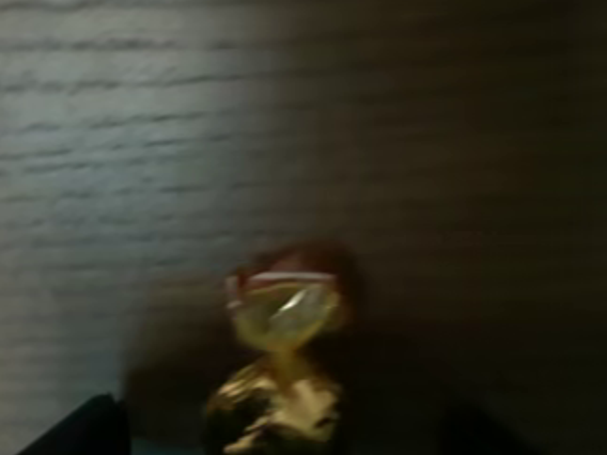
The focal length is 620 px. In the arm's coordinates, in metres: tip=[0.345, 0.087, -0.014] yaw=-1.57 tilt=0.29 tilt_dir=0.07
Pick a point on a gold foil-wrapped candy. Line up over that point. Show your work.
Gold foil-wrapped candy: pixel (273, 433)
Going straight down, the gripper lands at: (295, 401)
Gap right in the picture ~ -0.003 m
Gap up in the picture ~ 0.001 m
Picture right, in the arm's axes = (cos(yaw), sin(yaw)) = (cos(-1.57), sin(-1.57)) = (0.001, -1.000)
Picture up, in the arm's axes = (-sin(yaw), cos(yaw)) = (1.000, 0.001)
Move = gap right * picture right + gap up * picture up = -0.003 * (0.001, -1.000) + 0.001 * (1.000, 0.001) = (0.001, 0.003) m
New position = tip + move = (0.345, 0.087) + (0.001, 0.003) = (0.346, 0.090) m
Length of the move = sqrt(0.001**2 + 0.003**2) = 0.003 m
Lined up before the move (within 0.02 m)? 0.003 < 0.02, so yes
